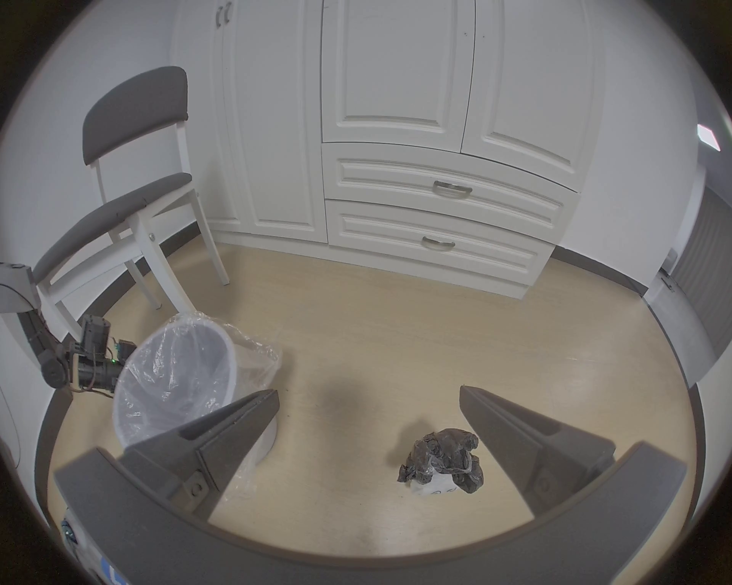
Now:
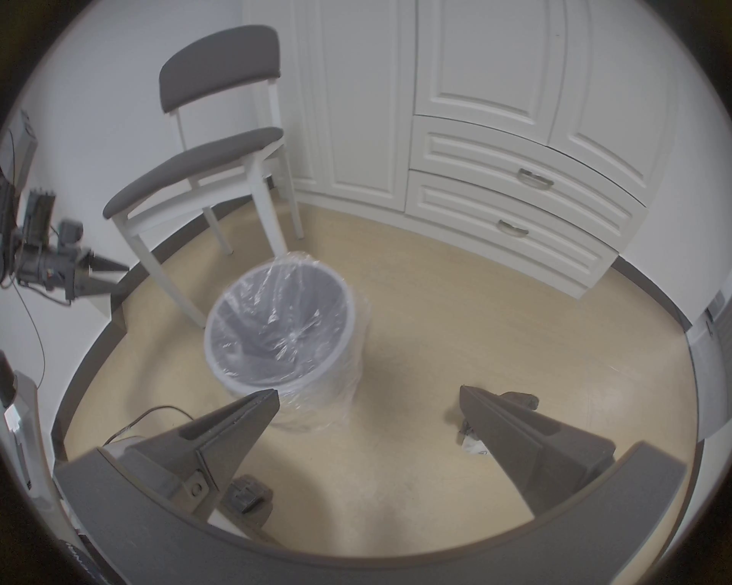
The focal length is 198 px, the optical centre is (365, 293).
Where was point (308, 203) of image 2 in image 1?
[237, 244]
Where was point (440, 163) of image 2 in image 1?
[354, 189]
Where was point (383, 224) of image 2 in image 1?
[310, 258]
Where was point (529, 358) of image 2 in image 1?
[476, 376]
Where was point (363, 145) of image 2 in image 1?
[278, 180]
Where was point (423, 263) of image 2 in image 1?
[351, 294]
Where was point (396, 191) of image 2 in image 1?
[316, 223]
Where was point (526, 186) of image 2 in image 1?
[444, 198]
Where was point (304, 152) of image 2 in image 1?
[225, 192]
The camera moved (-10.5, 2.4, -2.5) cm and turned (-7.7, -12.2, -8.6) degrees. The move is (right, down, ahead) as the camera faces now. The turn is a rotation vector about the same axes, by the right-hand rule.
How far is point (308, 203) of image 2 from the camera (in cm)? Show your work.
In image 1: (237, 244)
Lens distortion: too large to triangulate
Estimated depth ≈ 101.2 cm
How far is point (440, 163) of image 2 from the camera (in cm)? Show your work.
In image 1: (354, 189)
Lens distortion: too large to triangulate
Estimated depth ≈ 54.2 cm
